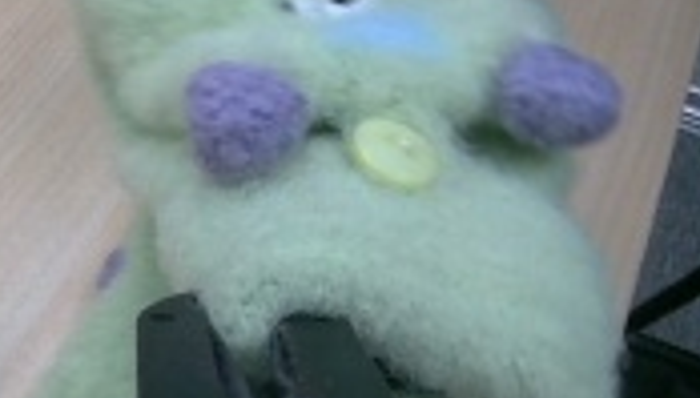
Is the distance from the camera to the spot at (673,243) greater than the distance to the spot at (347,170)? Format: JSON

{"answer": true}

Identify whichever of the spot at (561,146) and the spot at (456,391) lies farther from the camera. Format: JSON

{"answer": "spot at (561,146)"}

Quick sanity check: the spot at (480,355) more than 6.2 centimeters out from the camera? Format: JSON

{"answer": true}

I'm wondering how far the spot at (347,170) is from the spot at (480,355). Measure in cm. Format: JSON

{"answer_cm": 3.0}

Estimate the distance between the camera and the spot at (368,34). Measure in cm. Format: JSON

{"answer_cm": 13.0}

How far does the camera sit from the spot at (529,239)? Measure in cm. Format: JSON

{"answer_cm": 11.9}

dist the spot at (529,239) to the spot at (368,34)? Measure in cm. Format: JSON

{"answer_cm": 3.6}

